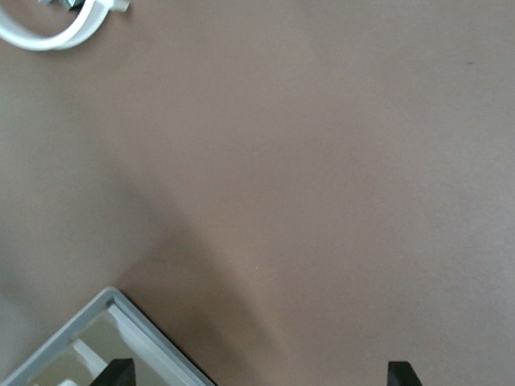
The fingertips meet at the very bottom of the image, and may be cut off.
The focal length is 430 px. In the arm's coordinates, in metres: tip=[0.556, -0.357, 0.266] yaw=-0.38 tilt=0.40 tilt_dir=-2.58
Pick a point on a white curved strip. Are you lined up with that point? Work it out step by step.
White curved strip: at (102, 0)
Spot straight below the gripper: (344, 177)
Offset right in the image ≈ -0.216 m
Offset up in the image ≈ 0.157 m
Image right, in the arm's axes = (cos(yaw), sin(yaw)) = (cos(-0.38), sin(-0.38)) = (0.929, -0.371)
Image up, in the arm's axes = (-sin(yaw), cos(yaw)) = (0.371, 0.929)
Move = offset right × image right + offset up × image up = -0.216 × (0.929, -0.371) + 0.157 × (0.371, 0.929) = (-0.142, 0.226) m
Target = tip + move = (0.556, -0.357) + (-0.142, 0.226) = (0.414, -0.131) m
Distance to move = √((-0.142)² + 0.226²) = 0.267 m
Lined up (within 0.02 m)? 0.267 ≥ 0.02, so no
